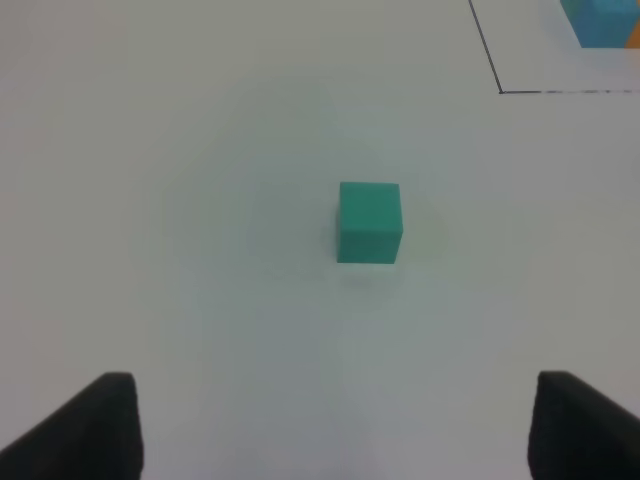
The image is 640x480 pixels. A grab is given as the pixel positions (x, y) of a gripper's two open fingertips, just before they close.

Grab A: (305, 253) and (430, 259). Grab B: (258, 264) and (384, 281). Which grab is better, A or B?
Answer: A

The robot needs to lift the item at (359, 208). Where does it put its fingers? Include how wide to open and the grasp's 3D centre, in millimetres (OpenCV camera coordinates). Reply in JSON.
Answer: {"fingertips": [[321, 232], [411, 235]], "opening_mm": 60, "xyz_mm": [32, -2, 406]}

